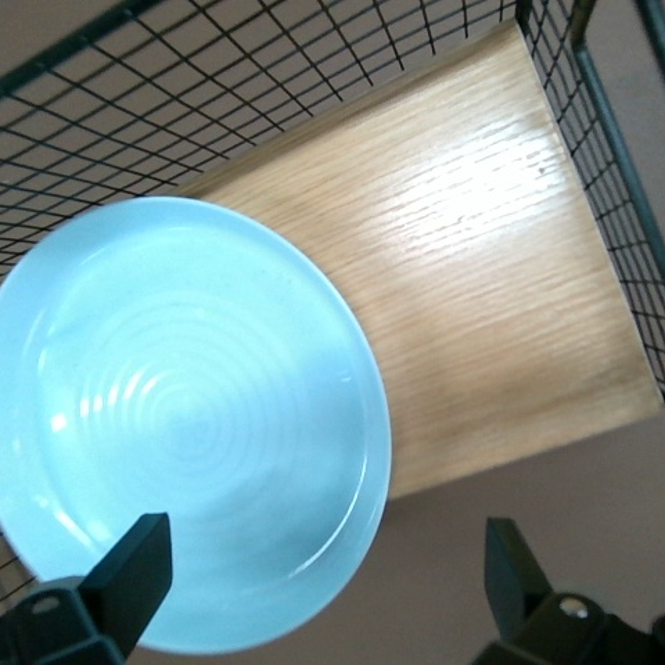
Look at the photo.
Please tell me how far I should go up or down in the tool frame to center on the pale blue plate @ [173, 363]. I need it in millimeters. No need to be exact. 39 millimeters up
How far does the camera sit from the pale blue plate (millimeters)? No need to be exact. 231 millimeters
Based on this wrist cam shot, is the pale blue plate left of where the TCP is now? (yes/no) yes
